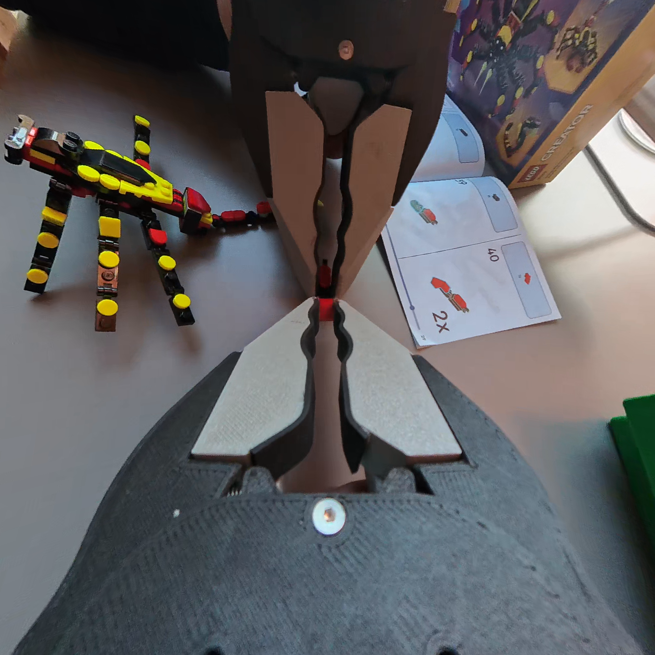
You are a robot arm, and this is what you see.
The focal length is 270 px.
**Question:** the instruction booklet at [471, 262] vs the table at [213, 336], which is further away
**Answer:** That's the instruction booklet.

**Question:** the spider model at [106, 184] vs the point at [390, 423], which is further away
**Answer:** That's the spider model at [106, 184].

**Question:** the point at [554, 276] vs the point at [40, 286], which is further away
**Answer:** That's the point at [554, 276].

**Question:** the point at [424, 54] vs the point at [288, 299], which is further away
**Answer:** That's the point at [288, 299].

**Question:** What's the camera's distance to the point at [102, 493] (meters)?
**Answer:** 0.131 metres, roughly.

